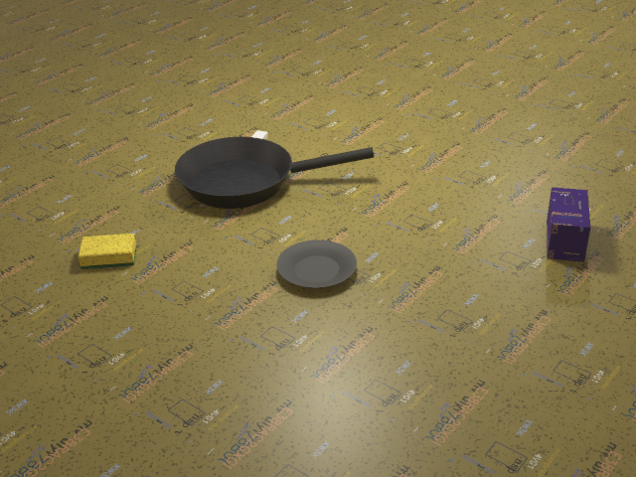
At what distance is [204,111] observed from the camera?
2.10 metres

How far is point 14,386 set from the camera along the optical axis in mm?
1356

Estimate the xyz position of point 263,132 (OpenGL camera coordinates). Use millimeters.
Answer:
(-121, 237, -1981)

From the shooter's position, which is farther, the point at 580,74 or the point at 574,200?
the point at 580,74

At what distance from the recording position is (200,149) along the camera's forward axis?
6.156 feet

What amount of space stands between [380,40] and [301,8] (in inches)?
13.43

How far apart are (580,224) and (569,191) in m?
0.11

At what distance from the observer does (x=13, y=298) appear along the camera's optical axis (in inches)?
60.40

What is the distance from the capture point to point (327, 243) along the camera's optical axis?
5.306 ft

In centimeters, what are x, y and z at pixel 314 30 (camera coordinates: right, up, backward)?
(-1.0, 59.0, -250.6)

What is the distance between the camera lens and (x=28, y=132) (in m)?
2.04

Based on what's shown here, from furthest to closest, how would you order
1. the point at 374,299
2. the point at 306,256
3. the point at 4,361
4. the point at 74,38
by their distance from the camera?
the point at 74,38 > the point at 306,256 > the point at 374,299 > the point at 4,361

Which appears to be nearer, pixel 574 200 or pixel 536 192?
pixel 574 200

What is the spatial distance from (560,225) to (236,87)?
0.98 metres

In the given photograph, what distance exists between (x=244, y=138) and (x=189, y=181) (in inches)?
6.39

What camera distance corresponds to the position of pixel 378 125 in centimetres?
202.3

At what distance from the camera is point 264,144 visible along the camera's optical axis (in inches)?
74.28
